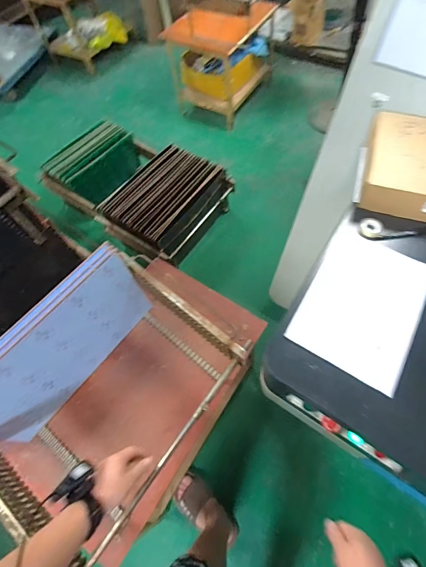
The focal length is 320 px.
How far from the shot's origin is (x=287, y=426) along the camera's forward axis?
1.32m

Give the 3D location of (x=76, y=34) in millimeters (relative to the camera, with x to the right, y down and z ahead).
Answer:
(-964, -1772, 2203)

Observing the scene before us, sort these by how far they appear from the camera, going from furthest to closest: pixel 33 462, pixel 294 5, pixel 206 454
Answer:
pixel 294 5 > pixel 206 454 > pixel 33 462

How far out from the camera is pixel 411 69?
0.74 metres

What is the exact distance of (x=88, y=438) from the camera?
905 mm

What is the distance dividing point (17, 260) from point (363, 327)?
79.0cm

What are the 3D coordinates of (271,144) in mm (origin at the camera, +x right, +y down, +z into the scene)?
(394, -937, 2049)

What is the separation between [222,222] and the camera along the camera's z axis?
5.808ft

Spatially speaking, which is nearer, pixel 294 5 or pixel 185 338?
pixel 185 338

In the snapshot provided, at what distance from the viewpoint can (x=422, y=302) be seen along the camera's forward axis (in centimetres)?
62.4

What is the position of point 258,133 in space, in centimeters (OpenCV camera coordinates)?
(31.7, -104.5, 212.0)

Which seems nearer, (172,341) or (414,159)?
(414,159)

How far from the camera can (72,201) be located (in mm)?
1729

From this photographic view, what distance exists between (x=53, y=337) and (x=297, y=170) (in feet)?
5.40

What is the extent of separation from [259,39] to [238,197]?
103.1 cm

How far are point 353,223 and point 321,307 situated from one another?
0.769 feet

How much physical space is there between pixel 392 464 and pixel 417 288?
34.0 centimetres

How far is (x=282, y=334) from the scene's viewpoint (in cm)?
62.8

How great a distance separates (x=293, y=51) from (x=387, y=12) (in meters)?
1.81

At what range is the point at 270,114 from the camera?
216.1cm

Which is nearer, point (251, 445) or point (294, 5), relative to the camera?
point (251, 445)

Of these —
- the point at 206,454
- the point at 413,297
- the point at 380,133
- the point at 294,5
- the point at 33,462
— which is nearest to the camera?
the point at 413,297

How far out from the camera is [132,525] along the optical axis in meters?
0.78
